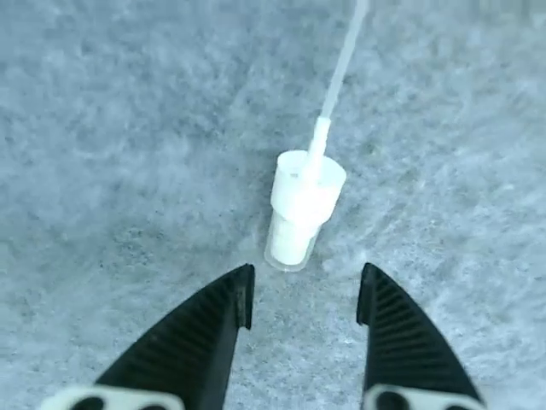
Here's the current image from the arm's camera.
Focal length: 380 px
> the depth at pixel (x=466, y=210)?
[1] 63 centimetres [2] 30 centimetres [3] 15 centimetres
[3] 15 centimetres
> Figure out whether pixel (x=330, y=199) or pixel (x=175, y=196) is nearer the camera.
[1] pixel (x=330, y=199) [2] pixel (x=175, y=196)
[1] pixel (x=330, y=199)
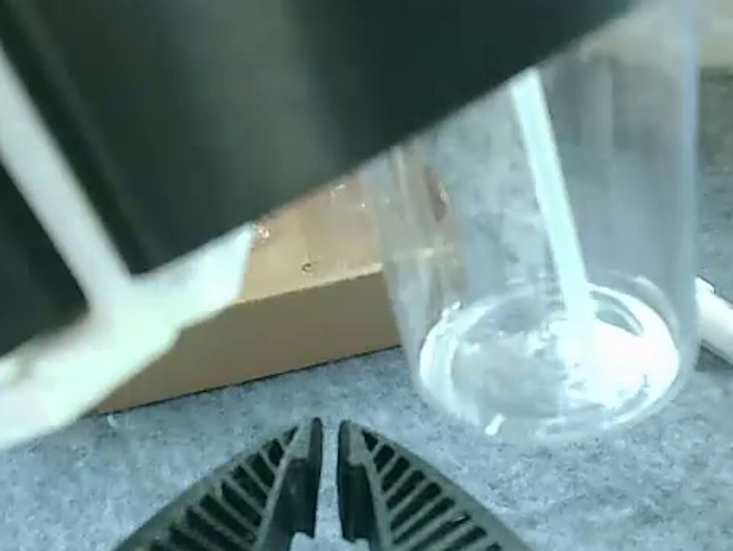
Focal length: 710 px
> the depth at pixel (x=592, y=461)?
[1] 39 centimetres [2] 23 centimetres
[2] 23 centimetres
> Figure out whether pixel (x=498, y=523) or pixel (x=719, y=367) is nearer the camera.
[1] pixel (x=719, y=367) [2] pixel (x=498, y=523)
[2] pixel (x=498, y=523)
